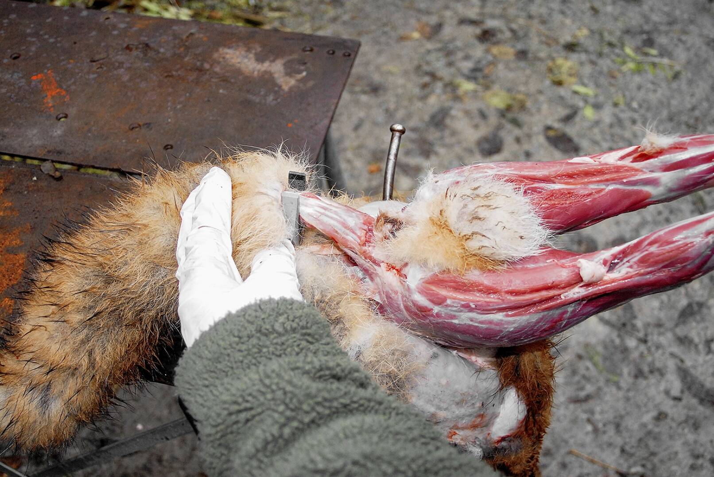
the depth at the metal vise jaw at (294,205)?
Around 72.9 cm
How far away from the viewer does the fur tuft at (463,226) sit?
Around 69.0 cm
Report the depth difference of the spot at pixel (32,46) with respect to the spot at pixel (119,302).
Around 27.8 cm
